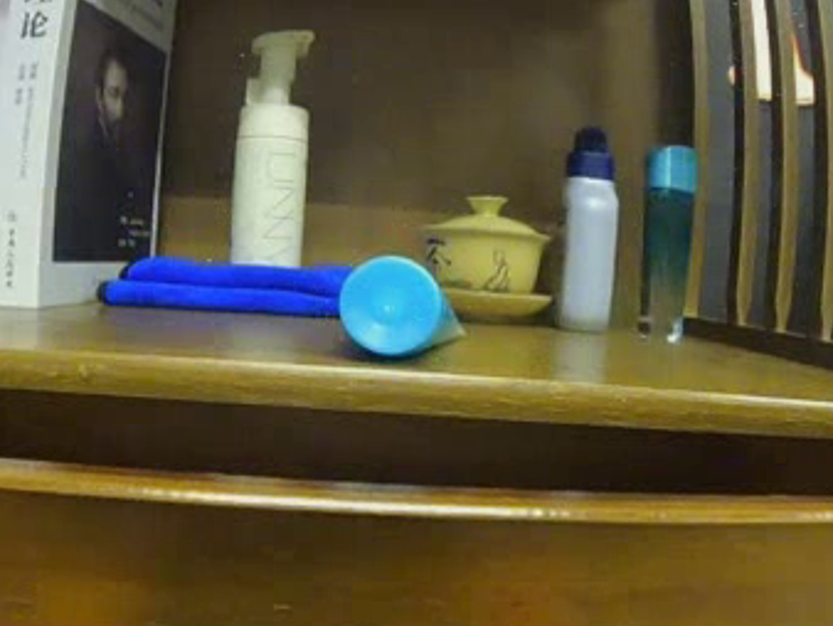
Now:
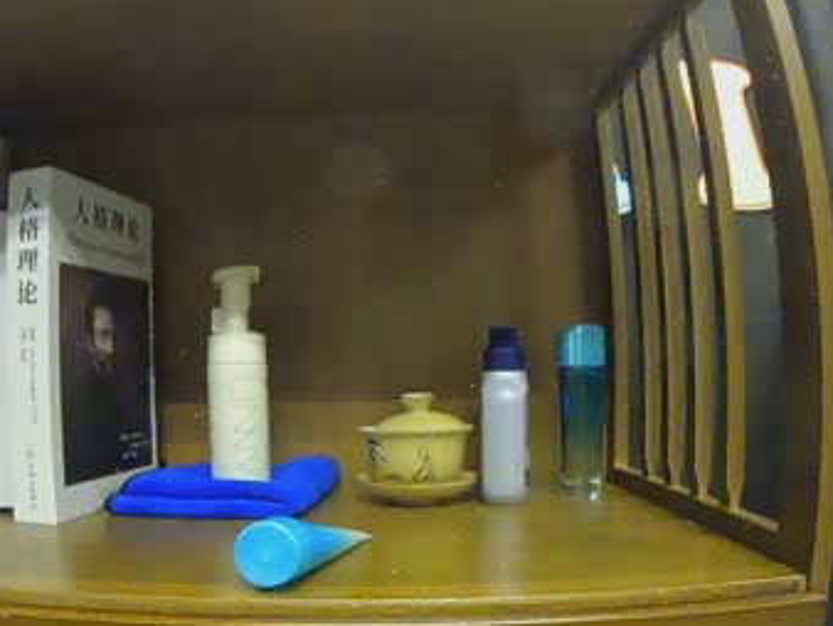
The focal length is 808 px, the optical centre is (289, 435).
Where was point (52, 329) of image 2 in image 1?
[59, 70]
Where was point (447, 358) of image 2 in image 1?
[505, 178]
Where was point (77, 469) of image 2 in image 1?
[67, 245]
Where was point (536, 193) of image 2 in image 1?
[615, 22]
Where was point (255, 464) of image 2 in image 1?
[286, 257]
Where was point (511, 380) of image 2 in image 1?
[600, 190]
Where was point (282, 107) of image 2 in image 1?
out of view
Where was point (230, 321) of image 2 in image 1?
[269, 93]
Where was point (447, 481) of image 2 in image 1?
[521, 295]
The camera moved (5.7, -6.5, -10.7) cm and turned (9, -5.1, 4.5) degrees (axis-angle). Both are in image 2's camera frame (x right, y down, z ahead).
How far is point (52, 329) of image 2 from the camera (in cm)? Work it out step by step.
Match in image 1: (59, 70)
Lens distortion: too large to triangulate
Depth ≈ 51.4 cm
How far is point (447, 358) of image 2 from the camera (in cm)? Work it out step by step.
Match in image 1: (505, 178)
Lens distortion: too large to triangulate
Depth ≈ 65.9 cm
